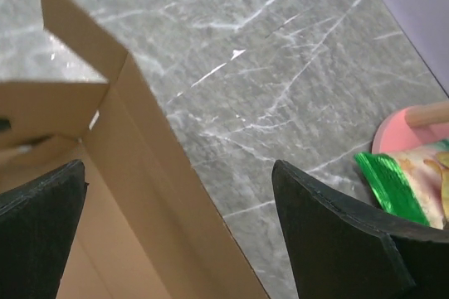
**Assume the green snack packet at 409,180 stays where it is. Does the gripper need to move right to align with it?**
yes

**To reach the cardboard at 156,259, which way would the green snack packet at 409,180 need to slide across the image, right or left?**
left

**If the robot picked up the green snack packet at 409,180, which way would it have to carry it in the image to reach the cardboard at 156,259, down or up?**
down

